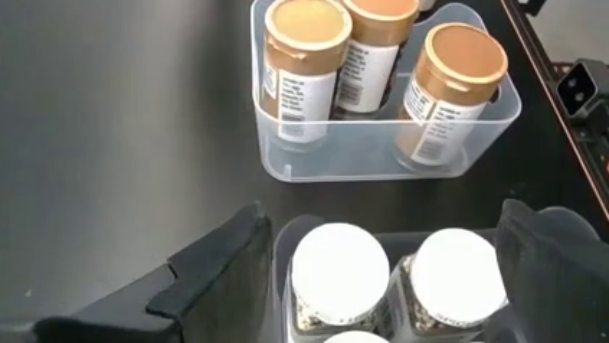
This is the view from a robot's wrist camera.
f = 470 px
estimated depth of the spot at pixel (x=506, y=5) (meters)	0.544
further back: the spot at pixel (x=547, y=26) or the spot at pixel (x=491, y=152)	spot at pixel (x=547, y=26)
the spot at pixel (x=357, y=212) depth (from camera) (meters)	0.362
